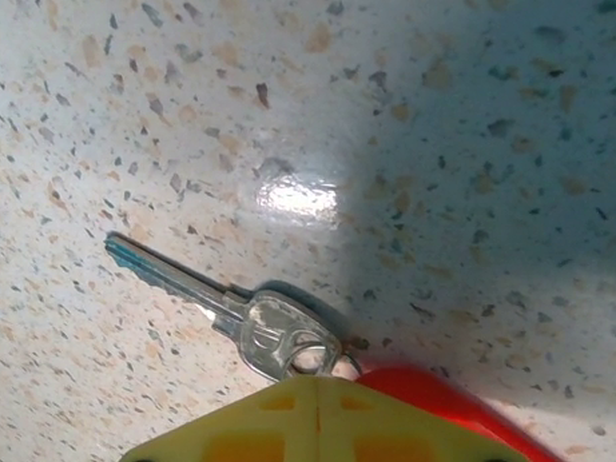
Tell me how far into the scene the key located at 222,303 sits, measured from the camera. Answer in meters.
About 0.105 meters.

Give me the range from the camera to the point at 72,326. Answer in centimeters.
About 13.4 centimeters.

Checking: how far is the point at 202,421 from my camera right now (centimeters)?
About 7.5 centimeters.

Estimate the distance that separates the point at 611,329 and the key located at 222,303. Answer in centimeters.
About 6.8 centimeters.

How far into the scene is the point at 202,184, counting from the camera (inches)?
About 3.5 inches.

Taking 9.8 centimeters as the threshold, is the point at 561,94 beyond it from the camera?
No.

